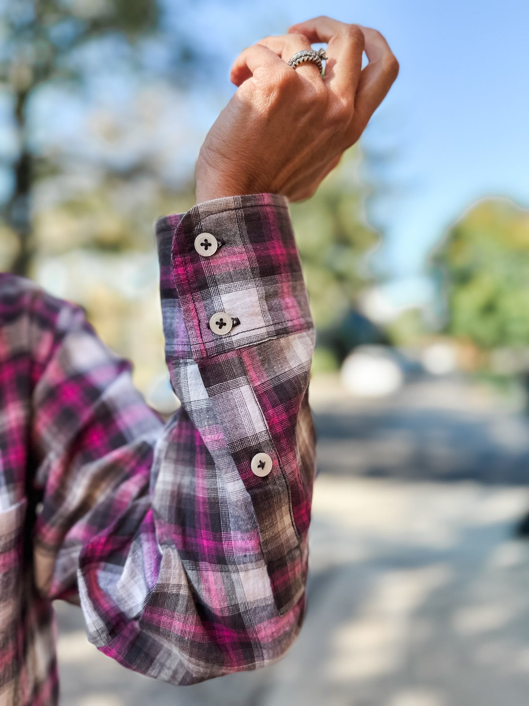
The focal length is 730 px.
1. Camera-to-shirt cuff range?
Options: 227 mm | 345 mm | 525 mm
345 mm
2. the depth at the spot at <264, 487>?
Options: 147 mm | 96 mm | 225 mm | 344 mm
344 mm
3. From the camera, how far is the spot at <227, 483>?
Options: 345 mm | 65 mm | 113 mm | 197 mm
345 mm
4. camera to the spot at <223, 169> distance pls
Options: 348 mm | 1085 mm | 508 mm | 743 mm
348 mm
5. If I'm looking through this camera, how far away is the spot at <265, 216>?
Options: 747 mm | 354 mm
354 mm
